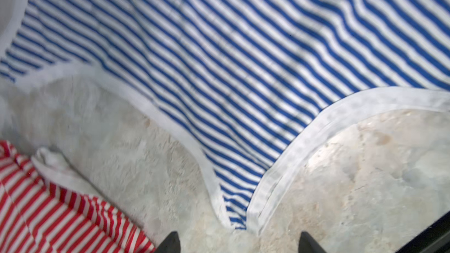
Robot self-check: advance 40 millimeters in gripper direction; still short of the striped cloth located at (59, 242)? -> yes
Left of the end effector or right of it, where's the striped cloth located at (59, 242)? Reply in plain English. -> The striped cloth located at (59, 242) is positioned to the gripper's left.
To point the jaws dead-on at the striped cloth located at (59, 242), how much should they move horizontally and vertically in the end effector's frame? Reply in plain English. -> The alignment correction needed for the striped cloth located at (59, 242) in gripper coordinates is 170 millimeters left and 79 millimeters down.
